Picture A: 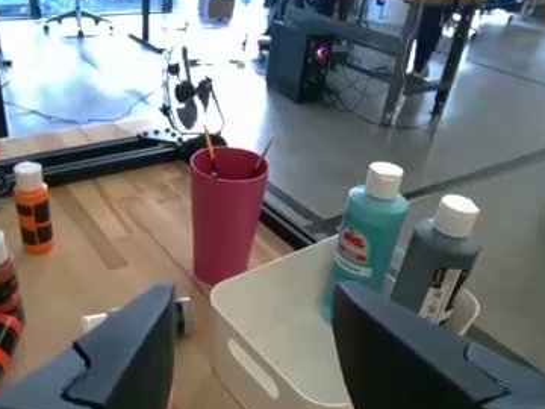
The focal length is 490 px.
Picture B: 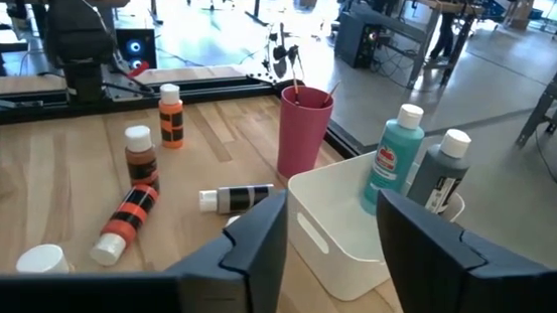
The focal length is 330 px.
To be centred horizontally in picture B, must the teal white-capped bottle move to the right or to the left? left
